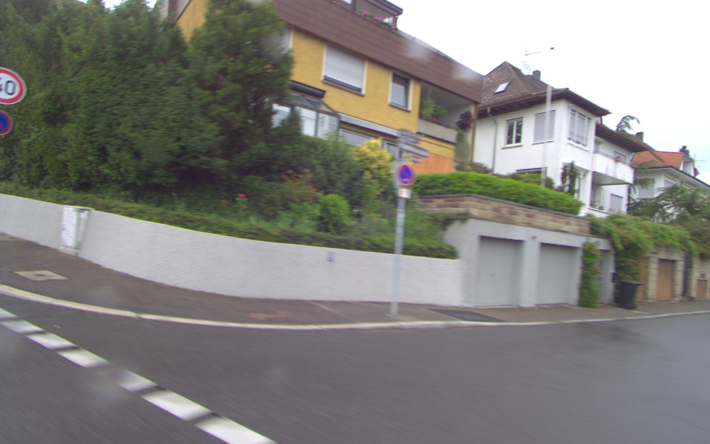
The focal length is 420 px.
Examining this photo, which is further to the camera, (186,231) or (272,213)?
(272,213)

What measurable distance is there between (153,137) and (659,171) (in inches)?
1760

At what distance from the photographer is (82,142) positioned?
10.1 meters

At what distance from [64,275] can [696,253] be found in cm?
2667

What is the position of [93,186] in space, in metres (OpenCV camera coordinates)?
(-6.86, -0.89, 11.25)

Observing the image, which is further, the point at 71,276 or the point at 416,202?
the point at 416,202

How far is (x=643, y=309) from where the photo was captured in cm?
1628

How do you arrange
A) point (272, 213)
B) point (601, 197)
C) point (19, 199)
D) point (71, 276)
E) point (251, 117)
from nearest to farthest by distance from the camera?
point (71, 276), point (251, 117), point (272, 213), point (19, 199), point (601, 197)

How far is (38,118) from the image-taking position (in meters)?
11.2

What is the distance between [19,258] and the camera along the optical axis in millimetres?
8216

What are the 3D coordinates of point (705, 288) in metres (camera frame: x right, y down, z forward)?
(20.16, 3.70, 23.94)

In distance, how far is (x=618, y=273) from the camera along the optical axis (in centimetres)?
1711

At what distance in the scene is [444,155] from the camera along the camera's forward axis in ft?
65.6

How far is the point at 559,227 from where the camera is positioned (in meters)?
14.6

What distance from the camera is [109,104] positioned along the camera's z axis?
913cm

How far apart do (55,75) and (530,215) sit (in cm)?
1362

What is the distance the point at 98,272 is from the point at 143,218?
1383mm

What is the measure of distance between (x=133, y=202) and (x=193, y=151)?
9.38 ft

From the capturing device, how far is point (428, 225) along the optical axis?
39.7 ft

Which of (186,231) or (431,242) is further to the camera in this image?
(431,242)

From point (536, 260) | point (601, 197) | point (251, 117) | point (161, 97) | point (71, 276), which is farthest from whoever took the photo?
point (601, 197)

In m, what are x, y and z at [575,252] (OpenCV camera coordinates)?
(8.24, 1.12, 15.64)

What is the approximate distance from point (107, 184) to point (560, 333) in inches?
439
